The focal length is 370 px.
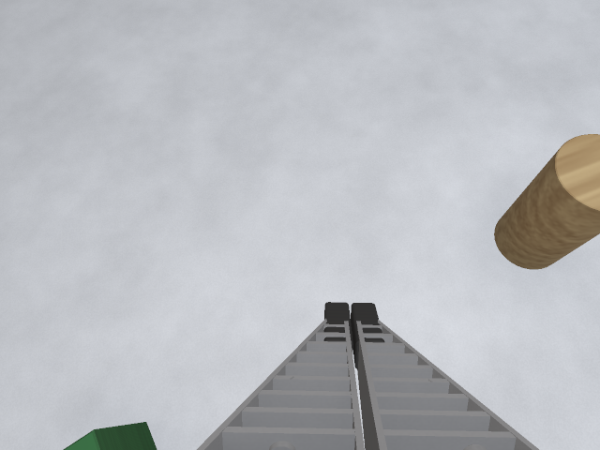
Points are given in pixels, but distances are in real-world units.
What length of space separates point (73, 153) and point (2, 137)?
60 mm

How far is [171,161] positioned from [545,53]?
27.4cm

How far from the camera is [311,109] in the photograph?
0.257 m

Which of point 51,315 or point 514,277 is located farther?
point 51,315

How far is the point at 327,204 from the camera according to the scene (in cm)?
22.4

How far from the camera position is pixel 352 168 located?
0.232 metres

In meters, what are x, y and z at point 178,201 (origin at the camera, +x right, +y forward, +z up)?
(-0.076, 0.240, 0.015)

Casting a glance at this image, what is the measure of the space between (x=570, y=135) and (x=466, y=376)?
0.546ft

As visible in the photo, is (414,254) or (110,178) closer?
(414,254)

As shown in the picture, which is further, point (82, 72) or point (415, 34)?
point (82, 72)

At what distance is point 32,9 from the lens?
0.342 m

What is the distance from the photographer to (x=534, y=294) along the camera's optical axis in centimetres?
18.5

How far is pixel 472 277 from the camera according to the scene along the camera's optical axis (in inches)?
7.63

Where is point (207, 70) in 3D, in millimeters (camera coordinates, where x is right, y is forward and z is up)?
(-68, 285, 116)

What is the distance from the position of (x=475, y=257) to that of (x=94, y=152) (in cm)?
25.7

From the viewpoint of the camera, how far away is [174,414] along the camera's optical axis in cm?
18.8

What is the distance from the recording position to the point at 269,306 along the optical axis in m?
0.203
